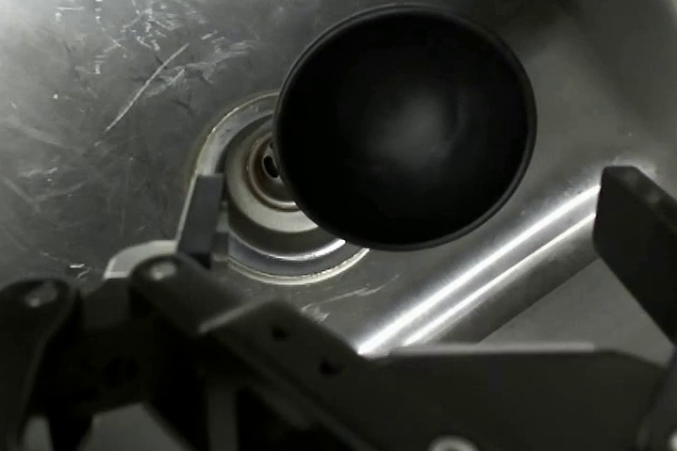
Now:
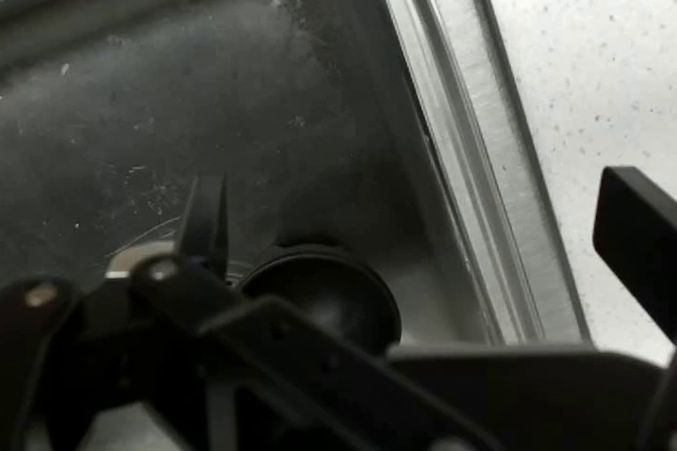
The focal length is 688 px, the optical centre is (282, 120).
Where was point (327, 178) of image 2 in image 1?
out of view
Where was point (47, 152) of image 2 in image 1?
out of view
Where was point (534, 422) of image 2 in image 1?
on the gripper
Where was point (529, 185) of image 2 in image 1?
out of view
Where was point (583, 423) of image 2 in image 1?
on the gripper
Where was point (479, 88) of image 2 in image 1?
out of view
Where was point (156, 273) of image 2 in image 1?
on the gripper
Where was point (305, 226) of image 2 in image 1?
[359, 11]
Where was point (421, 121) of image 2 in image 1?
out of view
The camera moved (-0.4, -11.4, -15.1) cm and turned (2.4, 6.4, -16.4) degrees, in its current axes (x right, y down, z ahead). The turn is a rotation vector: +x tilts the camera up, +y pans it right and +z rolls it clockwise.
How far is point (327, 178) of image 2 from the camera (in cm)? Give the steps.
In image 1: out of view, so can't triangulate
Depth by eye ≈ 50.7 cm
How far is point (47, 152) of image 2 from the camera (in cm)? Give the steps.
In image 1: out of view, so can't triangulate
Depth by eye ≈ 48.6 cm
